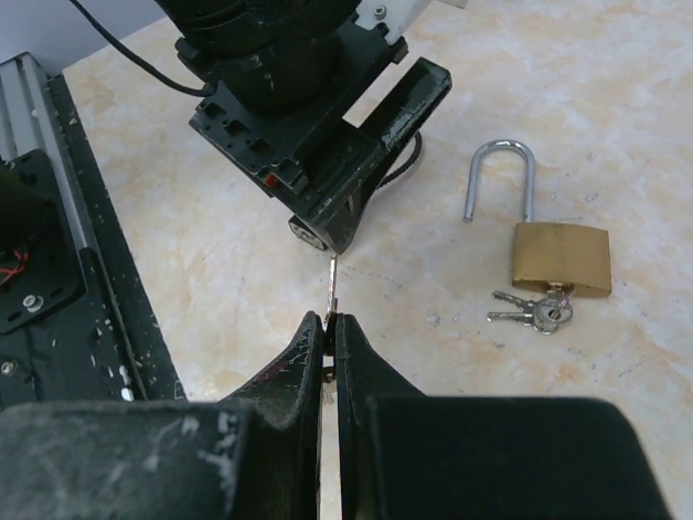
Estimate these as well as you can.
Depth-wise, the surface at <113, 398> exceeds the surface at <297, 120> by four inches.
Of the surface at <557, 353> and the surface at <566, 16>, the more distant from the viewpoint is the surface at <566, 16>.
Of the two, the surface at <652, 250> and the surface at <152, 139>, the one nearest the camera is the surface at <652, 250>.
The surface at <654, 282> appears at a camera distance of eleven inches.
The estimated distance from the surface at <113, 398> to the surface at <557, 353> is eleven inches.
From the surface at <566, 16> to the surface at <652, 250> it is ten inches.
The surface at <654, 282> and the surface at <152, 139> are seventeen inches apart.
